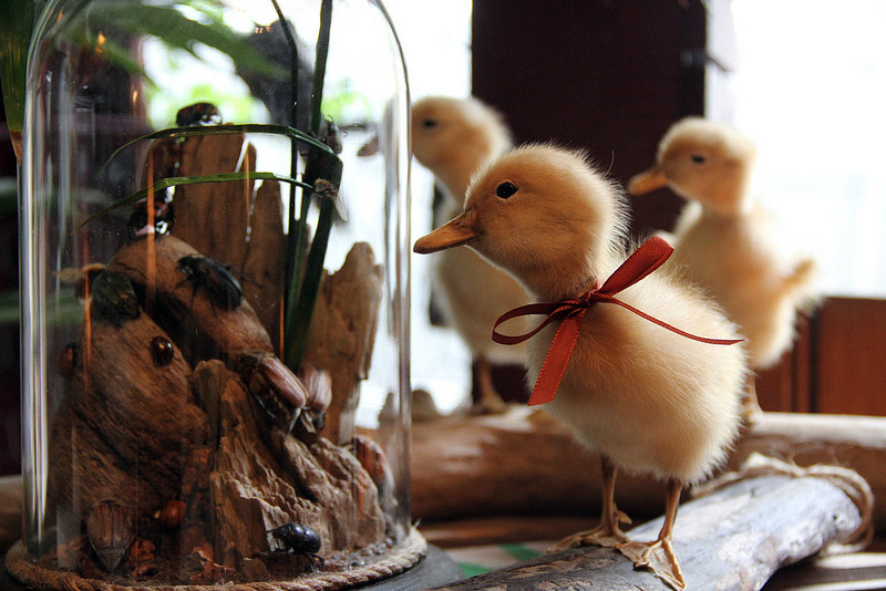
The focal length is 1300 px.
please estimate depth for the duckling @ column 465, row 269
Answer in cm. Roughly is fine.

I'd say 61 centimeters.

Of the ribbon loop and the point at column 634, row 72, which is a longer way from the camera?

The point at column 634, row 72 is more distant.

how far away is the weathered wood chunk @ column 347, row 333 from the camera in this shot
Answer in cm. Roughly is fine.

Around 44 centimeters.

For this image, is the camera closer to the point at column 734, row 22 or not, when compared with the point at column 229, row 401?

No

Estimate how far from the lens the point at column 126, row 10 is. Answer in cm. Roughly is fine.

It's roughly 43 centimeters from the lens.

